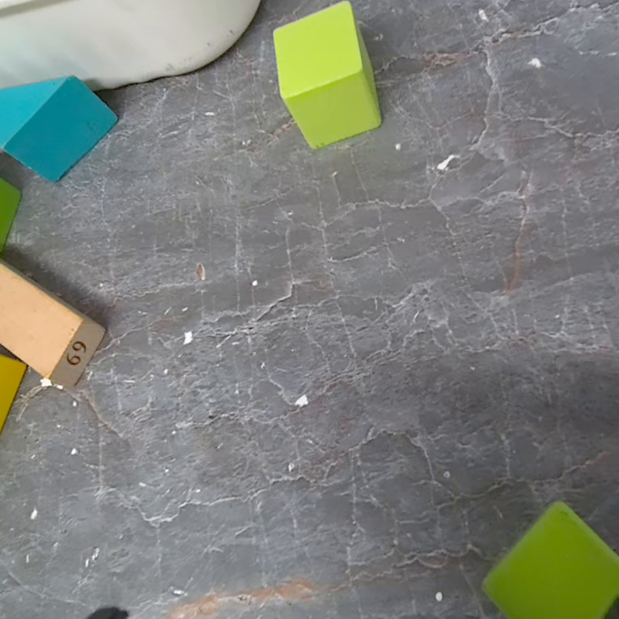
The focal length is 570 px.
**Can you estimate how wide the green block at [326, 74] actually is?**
0.032 m

